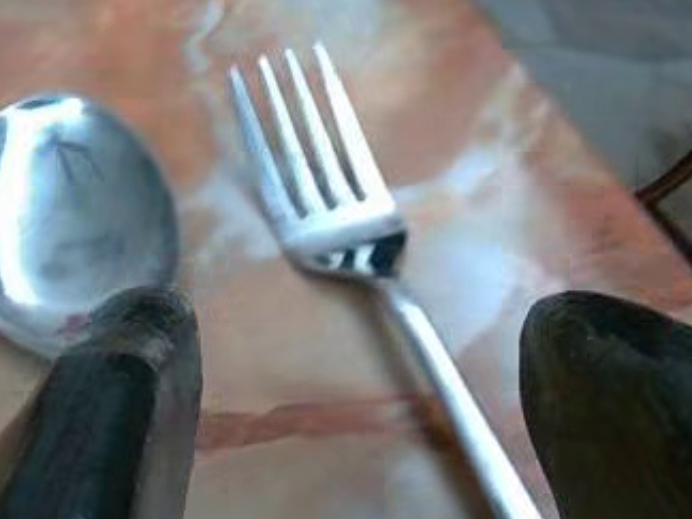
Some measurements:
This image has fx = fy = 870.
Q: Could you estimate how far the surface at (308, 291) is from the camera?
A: 15.9 centimeters
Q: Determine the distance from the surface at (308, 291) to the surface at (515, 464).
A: 4.9 centimeters
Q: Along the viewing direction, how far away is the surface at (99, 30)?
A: 22.8 centimeters
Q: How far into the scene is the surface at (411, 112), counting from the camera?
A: 19.8 centimeters
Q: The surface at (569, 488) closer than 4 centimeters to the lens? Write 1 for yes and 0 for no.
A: 0
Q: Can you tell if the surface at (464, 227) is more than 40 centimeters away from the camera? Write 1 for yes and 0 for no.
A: 0
